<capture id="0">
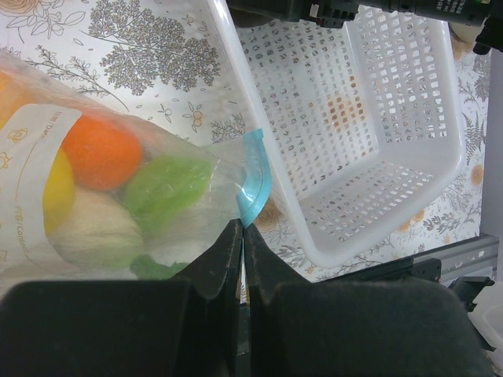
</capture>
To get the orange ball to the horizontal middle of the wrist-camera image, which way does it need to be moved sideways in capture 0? right
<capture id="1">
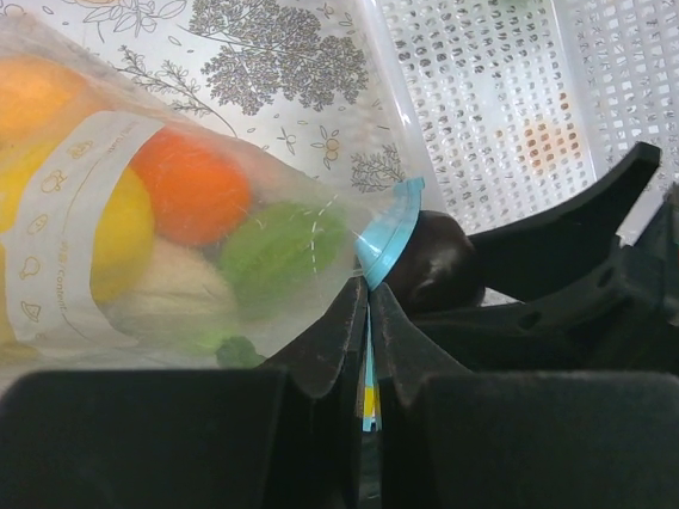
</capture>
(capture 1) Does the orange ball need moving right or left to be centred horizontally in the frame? right
